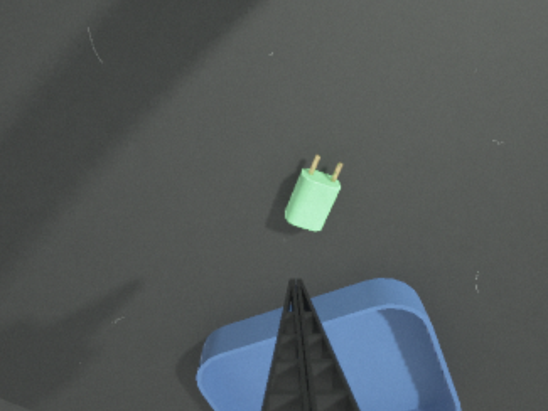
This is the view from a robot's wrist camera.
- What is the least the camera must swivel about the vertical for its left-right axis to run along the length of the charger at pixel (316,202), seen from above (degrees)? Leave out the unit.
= 71
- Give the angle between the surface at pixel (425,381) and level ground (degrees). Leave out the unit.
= 0
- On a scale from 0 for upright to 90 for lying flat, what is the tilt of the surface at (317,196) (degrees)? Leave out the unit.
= 90
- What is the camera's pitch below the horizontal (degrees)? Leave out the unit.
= 62
